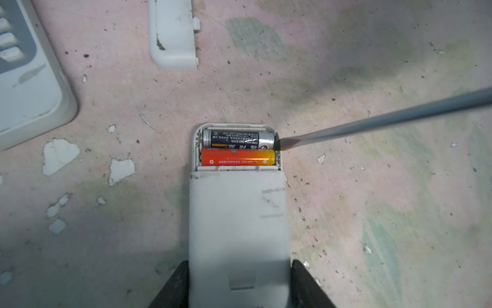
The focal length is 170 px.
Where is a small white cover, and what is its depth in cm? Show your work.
Location: (173, 35)
Edges: (149, 35), (194, 35)
Size in the image = 194 − 149 = 45 px
Real size ≈ 2.6 cm
Depth = focal length × real size ÷ size in the image = 170 × 2.6 ÷ 45 = 9.8 cm
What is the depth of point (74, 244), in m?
0.089
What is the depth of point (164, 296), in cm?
7.0
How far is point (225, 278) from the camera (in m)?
0.083
